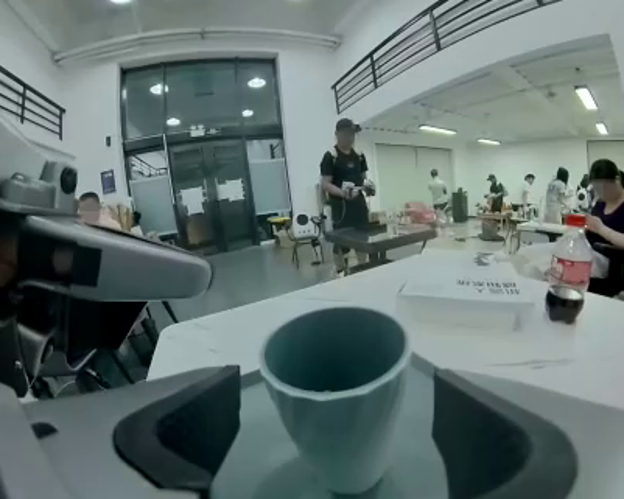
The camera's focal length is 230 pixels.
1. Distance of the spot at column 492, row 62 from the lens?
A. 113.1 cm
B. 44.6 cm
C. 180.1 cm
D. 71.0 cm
C
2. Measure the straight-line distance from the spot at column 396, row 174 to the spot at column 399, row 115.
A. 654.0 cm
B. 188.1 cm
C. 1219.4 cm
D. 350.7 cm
B
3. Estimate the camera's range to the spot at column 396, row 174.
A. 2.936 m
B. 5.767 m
B
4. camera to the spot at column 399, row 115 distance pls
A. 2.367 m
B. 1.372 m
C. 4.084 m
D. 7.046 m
C
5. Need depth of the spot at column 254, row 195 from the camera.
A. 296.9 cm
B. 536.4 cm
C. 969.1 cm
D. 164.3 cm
B
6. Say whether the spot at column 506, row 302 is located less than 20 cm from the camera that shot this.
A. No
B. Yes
A
